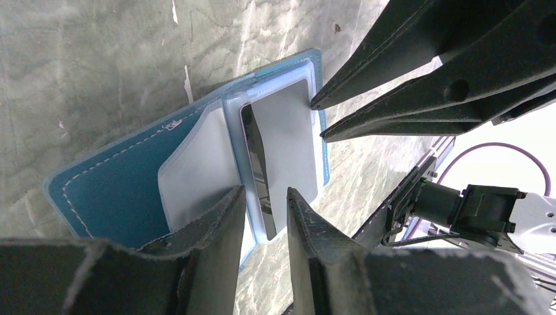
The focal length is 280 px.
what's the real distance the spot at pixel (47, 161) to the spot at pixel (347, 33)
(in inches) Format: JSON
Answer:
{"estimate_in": 7.5}
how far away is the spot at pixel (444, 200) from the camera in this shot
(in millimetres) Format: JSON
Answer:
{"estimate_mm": 426}
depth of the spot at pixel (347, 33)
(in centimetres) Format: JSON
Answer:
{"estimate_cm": 20.3}
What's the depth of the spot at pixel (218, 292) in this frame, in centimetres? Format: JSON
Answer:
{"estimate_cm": 8.3}
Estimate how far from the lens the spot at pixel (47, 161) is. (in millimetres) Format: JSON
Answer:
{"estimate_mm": 91}
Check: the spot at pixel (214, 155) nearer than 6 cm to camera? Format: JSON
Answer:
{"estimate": false}
